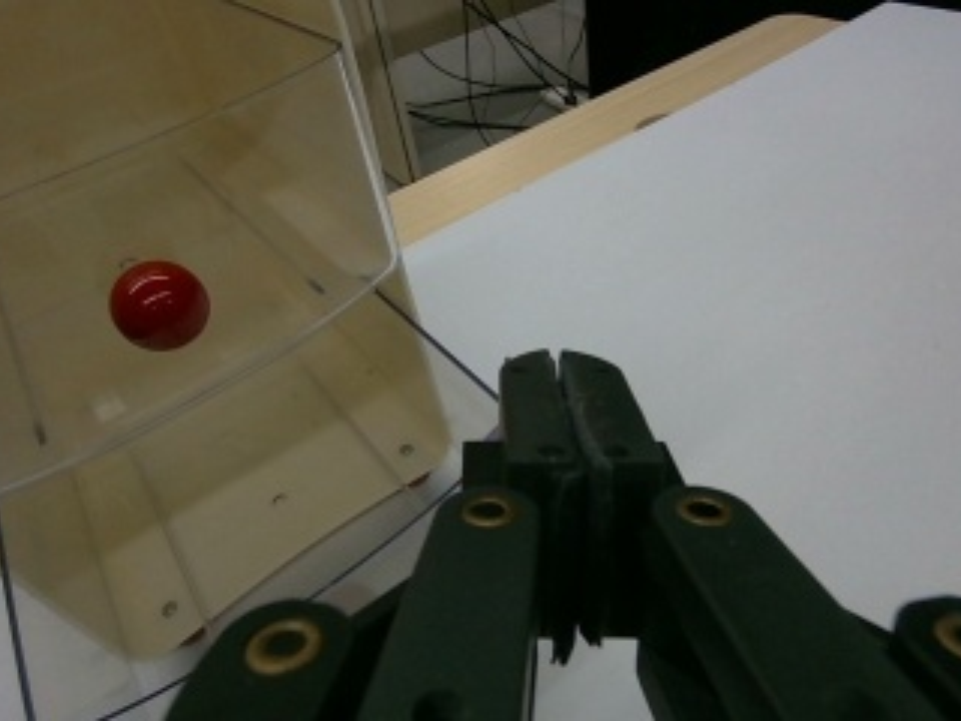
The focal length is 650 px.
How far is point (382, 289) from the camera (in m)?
0.203
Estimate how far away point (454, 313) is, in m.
0.333
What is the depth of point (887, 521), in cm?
22.5
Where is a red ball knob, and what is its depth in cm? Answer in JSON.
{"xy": [157, 298], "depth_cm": 12.3}
